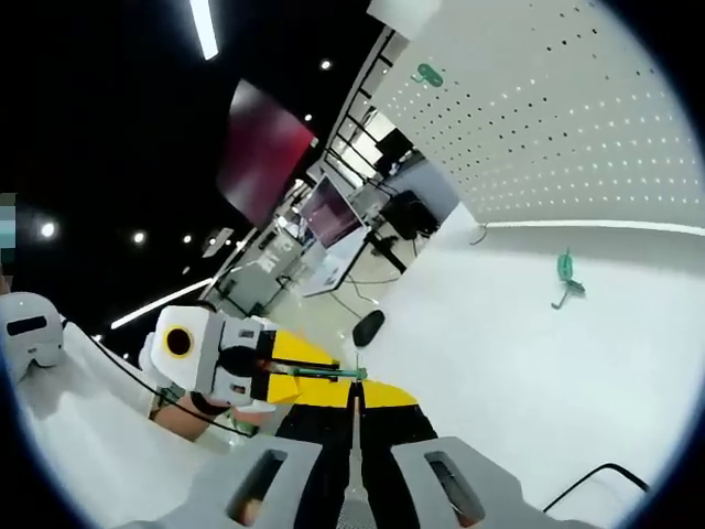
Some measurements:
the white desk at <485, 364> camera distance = 0.26m
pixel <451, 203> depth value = 2.19m
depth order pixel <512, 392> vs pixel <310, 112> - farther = pixel <310, 112>
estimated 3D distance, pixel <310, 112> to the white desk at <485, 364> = 5.07m
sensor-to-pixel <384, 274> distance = 2.84m
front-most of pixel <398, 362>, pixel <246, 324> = pixel <246, 324>
